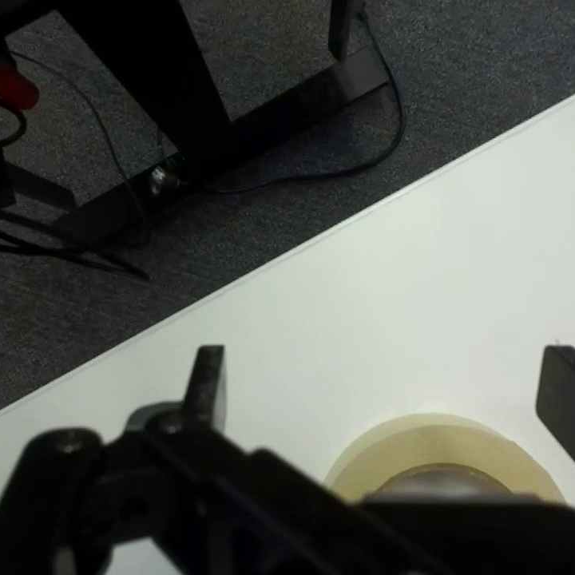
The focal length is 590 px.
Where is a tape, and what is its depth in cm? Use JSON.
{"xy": [440, 446], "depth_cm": 27.2}
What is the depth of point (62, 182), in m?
1.112
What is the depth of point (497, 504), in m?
0.095
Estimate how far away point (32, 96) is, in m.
0.422
